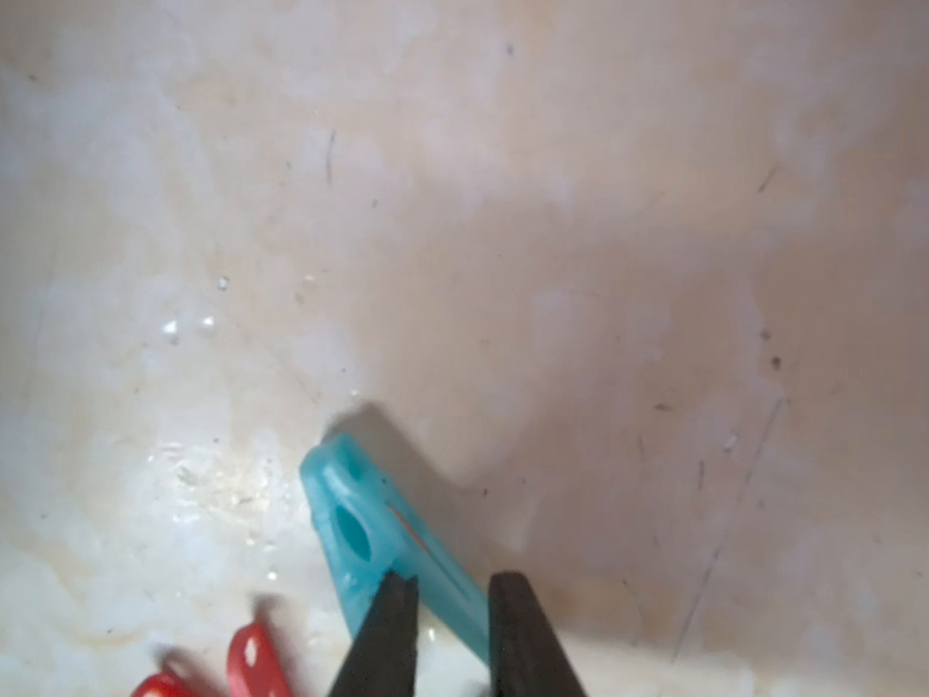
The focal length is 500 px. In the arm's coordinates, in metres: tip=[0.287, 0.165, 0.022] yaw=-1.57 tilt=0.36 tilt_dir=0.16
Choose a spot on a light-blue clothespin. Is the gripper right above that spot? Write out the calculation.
Light-blue clothespin: at (376, 538)
Going straight down, the gripper lands at: (469, 602)
Error right in the image ≈ -0.018 m
Error up in the image ≈ 0.015 m
Image right, in the arm's axes = (cos(yaw), sin(yaw)) = (cos(-1.57), sin(-1.57)) = (0.001, -1.000)
Image up, in the arm's axes = (-sin(yaw), cos(yaw)) = (1.000, 0.001)
Move = error right · image right + error up · image up = -0.018 · (0.001, -1.000) + 0.015 · (1.000, 0.001) = (0.015, 0.018) m
Goal = tip + move = (0.287, 0.165) + (0.015, 0.018) = (0.302, 0.183) m
Distance to move = √(0.015² + 0.018²) = 0.023 m
Lined up (within 0.02 m)? 0.023 ≥ 0.02, so no
